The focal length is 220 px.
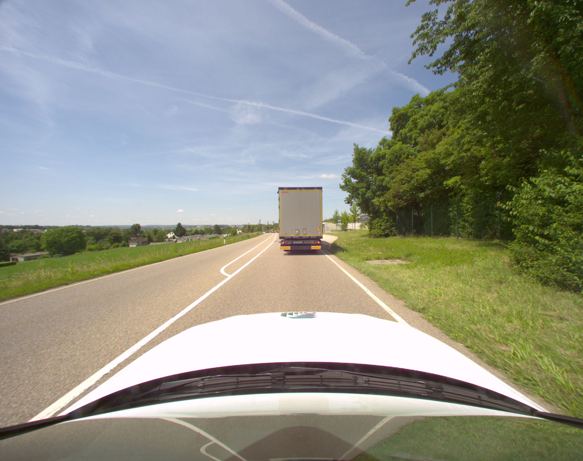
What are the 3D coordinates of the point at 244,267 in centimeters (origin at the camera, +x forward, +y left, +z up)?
(876, 204, -152)

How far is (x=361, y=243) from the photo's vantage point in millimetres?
17999

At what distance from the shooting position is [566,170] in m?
4.71

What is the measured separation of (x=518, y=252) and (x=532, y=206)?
4.26ft

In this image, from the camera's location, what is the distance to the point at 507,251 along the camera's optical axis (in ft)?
21.6

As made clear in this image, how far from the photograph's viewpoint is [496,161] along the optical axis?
33.3 feet

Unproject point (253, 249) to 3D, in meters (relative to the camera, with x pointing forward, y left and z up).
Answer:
(16.76, 3.24, -1.57)

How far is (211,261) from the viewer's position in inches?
438

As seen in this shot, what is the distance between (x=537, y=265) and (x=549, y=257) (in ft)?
2.22

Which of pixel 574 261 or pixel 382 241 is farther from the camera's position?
pixel 382 241

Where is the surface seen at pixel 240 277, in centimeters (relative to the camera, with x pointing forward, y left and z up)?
(697, 176, -151)

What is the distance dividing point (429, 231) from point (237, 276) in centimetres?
1705

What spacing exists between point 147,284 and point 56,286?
2937 mm

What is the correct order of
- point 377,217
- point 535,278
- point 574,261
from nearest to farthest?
point 574,261 < point 535,278 < point 377,217

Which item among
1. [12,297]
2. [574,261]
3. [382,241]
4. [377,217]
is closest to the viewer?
[574,261]

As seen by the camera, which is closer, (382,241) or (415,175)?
(415,175)

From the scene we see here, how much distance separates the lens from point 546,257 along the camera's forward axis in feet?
15.7

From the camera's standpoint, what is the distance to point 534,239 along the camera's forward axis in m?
4.83

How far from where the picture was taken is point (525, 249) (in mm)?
5620

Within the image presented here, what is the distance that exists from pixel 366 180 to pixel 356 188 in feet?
5.08

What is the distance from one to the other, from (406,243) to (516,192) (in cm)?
900

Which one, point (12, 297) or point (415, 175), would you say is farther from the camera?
point (415, 175)

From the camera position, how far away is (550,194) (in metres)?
5.03
